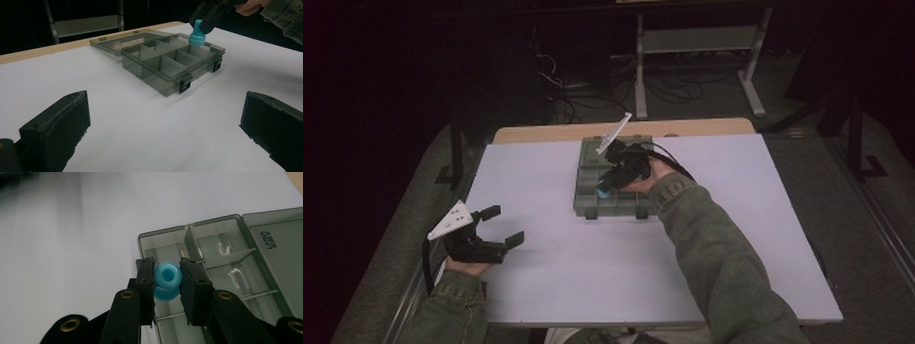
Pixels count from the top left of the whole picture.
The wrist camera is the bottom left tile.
Q: If you measured from the camera, would pixel x=89, y=313 or pixel x=32, y=207 be closer?
A: pixel x=89, y=313
Q: If you measured from the camera, would the box at x=228, y=265 or pixel x=106, y=198 be closer?
A: the box at x=228, y=265
Q: If you measured from the camera, would pixel x=164, y=259 or pixel x=181, y=321 be closer?
A: pixel x=181, y=321
Q: If you measured from the camera, would pixel x=256, y=244 or pixel x=156, y=227 be closer?
A: pixel x=256, y=244
Q: Please estimate how far pixel x=89, y=313 lies from the box at x=228, y=265. (Unit: centimeters)
A: 19.4cm
